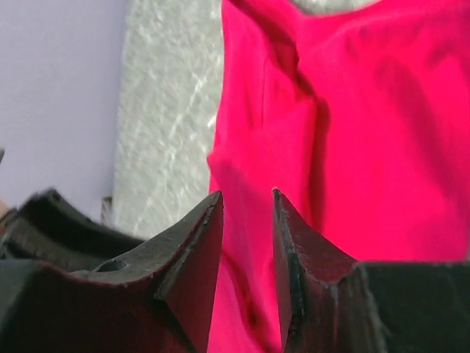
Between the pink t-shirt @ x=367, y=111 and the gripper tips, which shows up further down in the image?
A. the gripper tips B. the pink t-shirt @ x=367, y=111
A
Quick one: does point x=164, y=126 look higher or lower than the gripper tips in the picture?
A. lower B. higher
B
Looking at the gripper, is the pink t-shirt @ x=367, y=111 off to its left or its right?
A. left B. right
B
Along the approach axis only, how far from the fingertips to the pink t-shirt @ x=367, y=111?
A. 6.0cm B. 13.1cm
A
